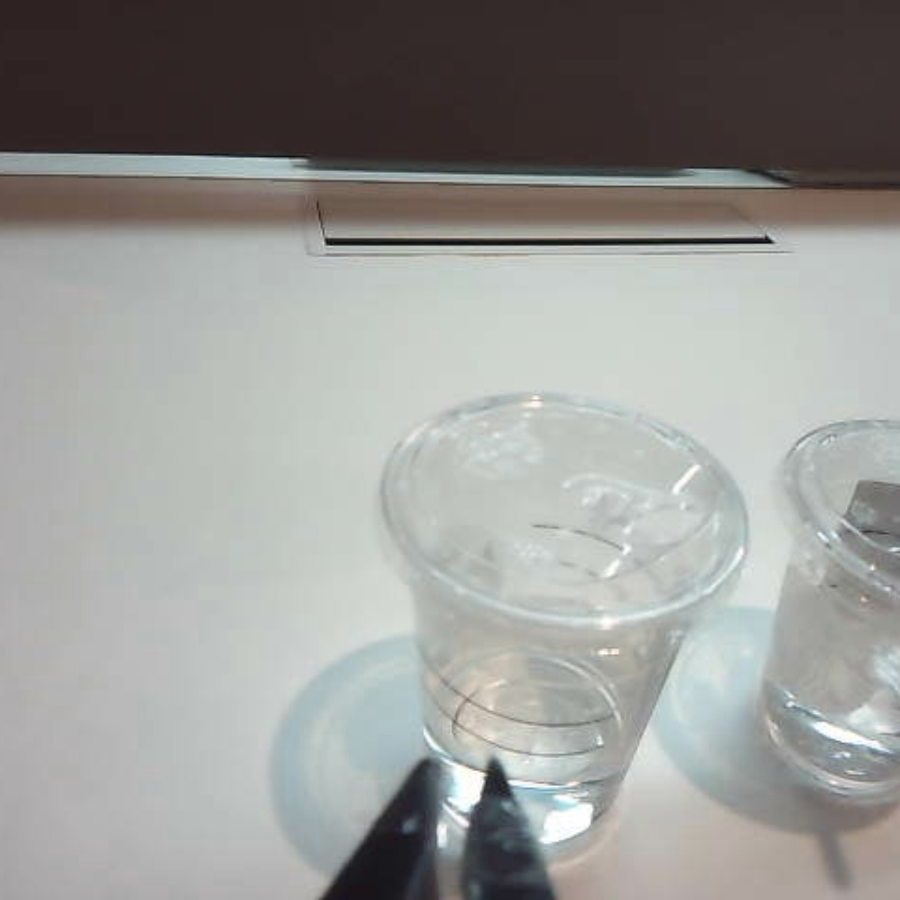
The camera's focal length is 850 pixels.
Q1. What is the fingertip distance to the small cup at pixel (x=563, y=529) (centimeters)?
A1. It's 12.4 cm.

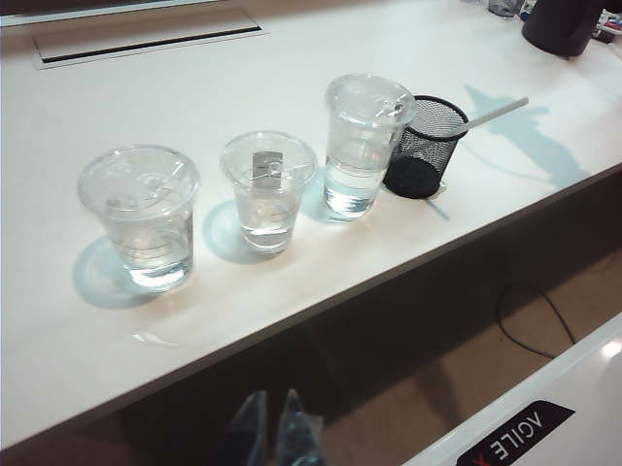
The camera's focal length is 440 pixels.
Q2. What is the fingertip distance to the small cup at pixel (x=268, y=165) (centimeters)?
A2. It's 36.9 cm.

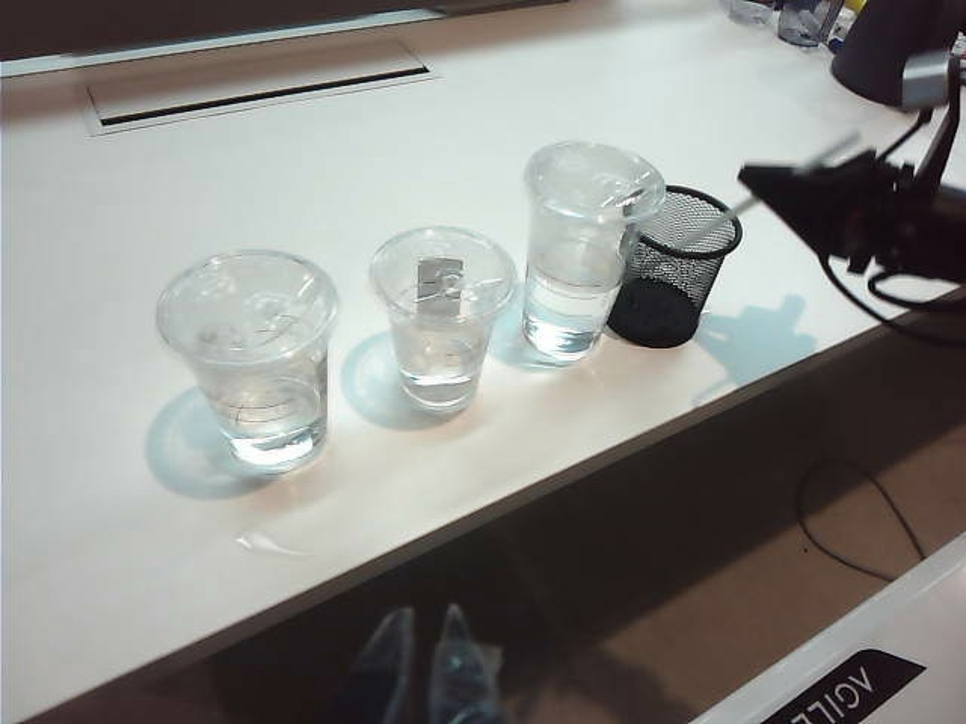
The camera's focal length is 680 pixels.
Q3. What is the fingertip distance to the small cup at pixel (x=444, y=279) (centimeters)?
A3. It's 37.2 cm.

